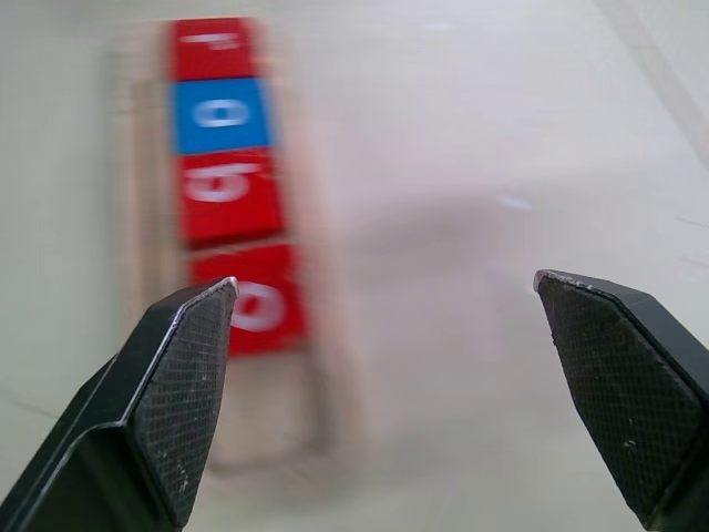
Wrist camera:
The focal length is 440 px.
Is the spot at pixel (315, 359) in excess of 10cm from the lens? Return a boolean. true
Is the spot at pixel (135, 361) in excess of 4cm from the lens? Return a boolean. true
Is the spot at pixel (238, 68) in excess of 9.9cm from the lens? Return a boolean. true
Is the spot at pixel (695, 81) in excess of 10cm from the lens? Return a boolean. true
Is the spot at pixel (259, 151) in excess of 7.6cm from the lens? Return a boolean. true
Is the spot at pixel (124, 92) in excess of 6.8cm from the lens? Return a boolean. true
